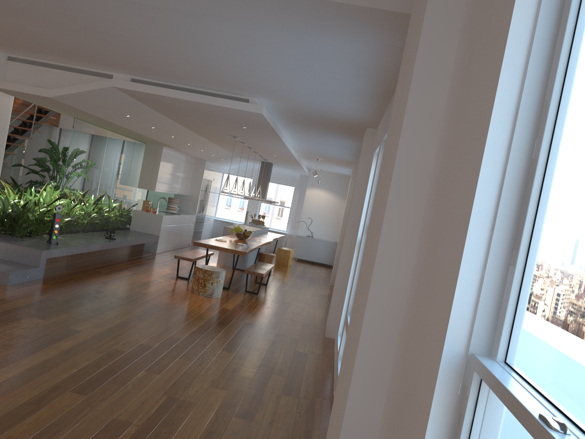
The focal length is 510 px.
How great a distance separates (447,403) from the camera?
111 cm

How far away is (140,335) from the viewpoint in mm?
5060

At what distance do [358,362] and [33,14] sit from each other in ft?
13.2

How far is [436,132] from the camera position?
1706 mm

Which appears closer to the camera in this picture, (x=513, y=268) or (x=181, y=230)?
(x=513, y=268)

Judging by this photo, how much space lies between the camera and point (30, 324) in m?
4.75

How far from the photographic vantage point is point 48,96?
19.6ft

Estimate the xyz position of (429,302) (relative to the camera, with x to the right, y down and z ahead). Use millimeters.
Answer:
(363, 218, 1337)

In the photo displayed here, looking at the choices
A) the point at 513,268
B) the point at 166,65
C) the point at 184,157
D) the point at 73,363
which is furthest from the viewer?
the point at 184,157

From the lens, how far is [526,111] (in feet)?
3.54

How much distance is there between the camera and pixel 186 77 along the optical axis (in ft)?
18.0

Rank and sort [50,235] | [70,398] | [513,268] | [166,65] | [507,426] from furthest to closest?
[50,235], [166,65], [70,398], [513,268], [507,426]

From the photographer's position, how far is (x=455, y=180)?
4.35ft

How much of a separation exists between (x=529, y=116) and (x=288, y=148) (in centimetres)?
795

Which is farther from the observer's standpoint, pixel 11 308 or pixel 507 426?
pixel 11 308

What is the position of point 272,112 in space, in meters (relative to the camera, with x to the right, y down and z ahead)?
(-0.26, -1.40, 6.61)

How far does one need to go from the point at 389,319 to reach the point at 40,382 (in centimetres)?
294

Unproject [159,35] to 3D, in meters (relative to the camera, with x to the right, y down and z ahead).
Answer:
(-1.07, -1.48, 4.07)

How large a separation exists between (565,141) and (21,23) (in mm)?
4922

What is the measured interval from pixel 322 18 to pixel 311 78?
169cm

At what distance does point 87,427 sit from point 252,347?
2.44 meters

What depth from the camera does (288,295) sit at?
8.92m
